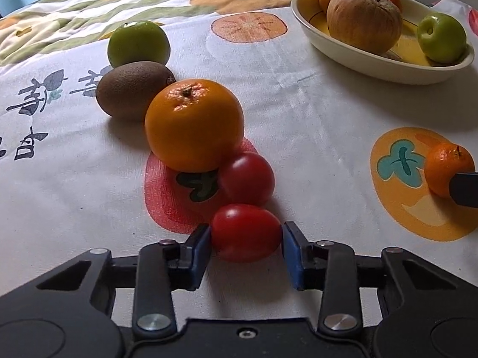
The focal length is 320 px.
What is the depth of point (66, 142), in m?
0.221
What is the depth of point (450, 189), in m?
0.155
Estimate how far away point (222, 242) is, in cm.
14.1
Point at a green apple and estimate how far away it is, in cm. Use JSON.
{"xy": [442, 38], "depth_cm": 25.4}
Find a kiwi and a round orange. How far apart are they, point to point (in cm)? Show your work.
Kiwi: at (126, 90), depth ≈ 21.3 cm
Round orange: at (194, 119), depth ≈ 17.0 cm
Offset in the image plane ≈ 6.5 cm
Depth offset = 21.3 - 17.0 = 4.3 cm
Total distance = √(offset in the image plane² + depth offset²) = √(6.5² + 4.3²) = 7.8 cm
